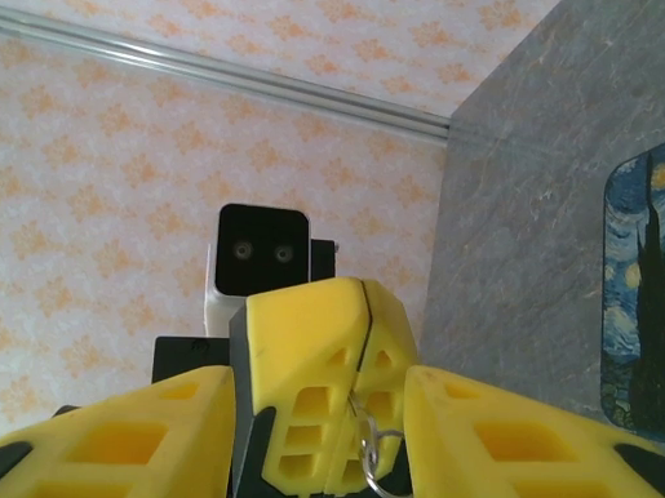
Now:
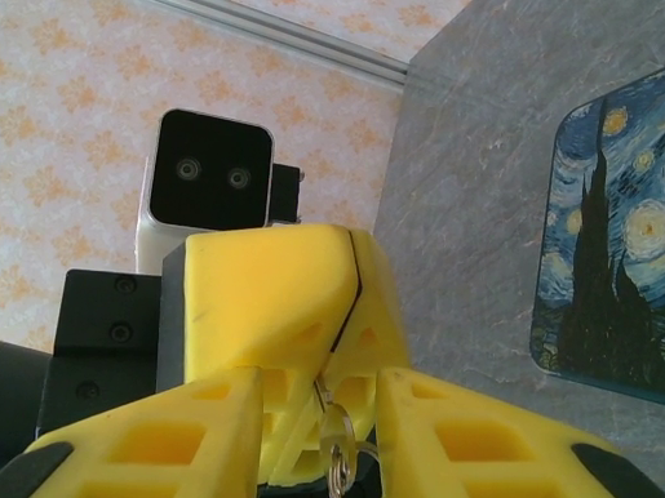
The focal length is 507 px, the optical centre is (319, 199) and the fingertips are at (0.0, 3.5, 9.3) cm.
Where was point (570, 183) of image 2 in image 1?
[624, 237]
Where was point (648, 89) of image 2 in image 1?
out of view
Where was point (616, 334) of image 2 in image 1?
out of view
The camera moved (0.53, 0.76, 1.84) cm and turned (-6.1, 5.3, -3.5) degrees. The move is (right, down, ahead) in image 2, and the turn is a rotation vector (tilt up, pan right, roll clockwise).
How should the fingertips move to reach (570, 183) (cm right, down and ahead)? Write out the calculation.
Match in image 1: (624, 237)
Lens distortion: small
With the camera's turn undone = (624, 237) rotated by (6.1, -5.3, 3.5) degrees = (561, 199)
Disparity in y = 199 - 183 = 16 px
Pixels from centre = 199 - 199 = 0 px
Depth = (focal length × move down - pixels from centre × move ahead) / disparity = (507 × 0.76 - 0 × 1.84) / 16 = (385.32 - 0) / 16 = 385.32 / 16 = 24.1 cm
Right of the camera = (x - centre x) × depth / focal length = (570 - 319) × 24.1 / 507 = 11.9 cm
Down from the camera = (y - centre y) × depth / focal length = (183 - 199) × 24.1 / 507 = -0.8 cm
From the fingertips = (right, down, depth) - fingertips = (11.9, -0.8, 24.1) - (0.0, 3.5, 9.3) = (11.9, -4.3, 14.8) cm
Between the fingers? no
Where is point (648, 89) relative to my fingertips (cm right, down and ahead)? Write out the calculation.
Match in image 1: out of view, so can't triangulate
Depth by eye ≈ 20.6 cm
Right of the camera ≈ 13.6 cm
Down from the camera ≈ -4.5 cm
From the fingertips = (right, down, depth) - fingertips = (13.6, -4.5, 20.6) - (0.0, 3.5, 9.3) = (13.6, -8.0, 11.3) cm
Between the fingers? no
